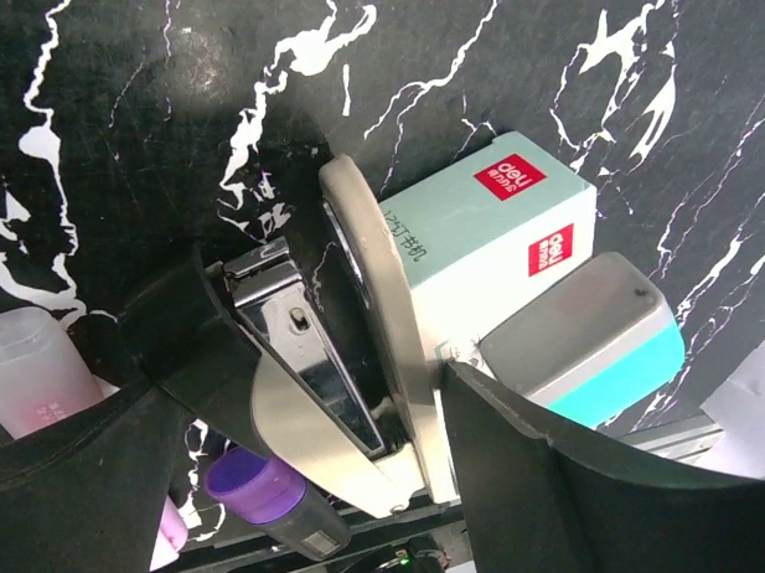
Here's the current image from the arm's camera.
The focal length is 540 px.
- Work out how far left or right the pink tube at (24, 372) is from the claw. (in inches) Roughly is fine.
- I'd say 2 in left.
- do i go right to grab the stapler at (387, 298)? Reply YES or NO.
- YES
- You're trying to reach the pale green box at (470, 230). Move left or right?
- My answer: right.
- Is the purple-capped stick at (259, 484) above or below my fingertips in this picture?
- The purple-capped stick at (259, 484) appears below the fingertips in the picture.
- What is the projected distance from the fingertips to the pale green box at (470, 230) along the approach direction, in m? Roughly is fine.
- The pale green box at (470, 230) is 0.01 m ahead.
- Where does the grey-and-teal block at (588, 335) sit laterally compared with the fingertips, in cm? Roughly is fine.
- 7 cm right, more or less.
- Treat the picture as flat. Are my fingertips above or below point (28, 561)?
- The fingertips appear above point (28, 561) in the picture.
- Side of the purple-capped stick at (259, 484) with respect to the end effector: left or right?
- Left, that's it.
